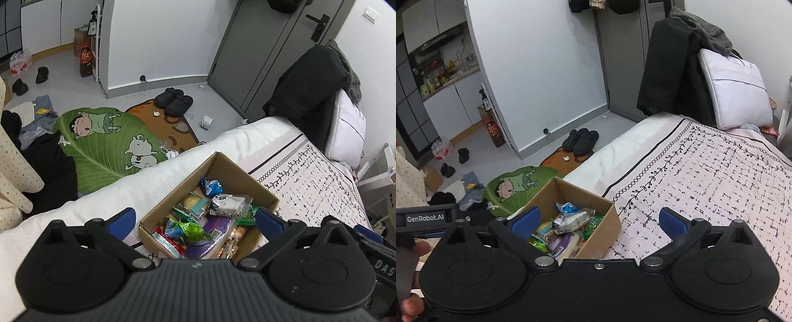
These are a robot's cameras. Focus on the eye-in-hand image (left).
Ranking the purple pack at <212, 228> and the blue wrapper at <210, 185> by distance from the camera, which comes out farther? blue wrapper
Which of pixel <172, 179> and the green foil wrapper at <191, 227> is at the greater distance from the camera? pixel <172, 179>
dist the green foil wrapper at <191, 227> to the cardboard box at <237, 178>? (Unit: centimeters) 12.7
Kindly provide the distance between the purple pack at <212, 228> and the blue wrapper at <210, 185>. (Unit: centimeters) 9.4
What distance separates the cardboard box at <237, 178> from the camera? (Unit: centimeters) 33.8
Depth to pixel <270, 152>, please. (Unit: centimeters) 50.2
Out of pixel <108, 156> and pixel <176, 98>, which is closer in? pixel <108, 156>
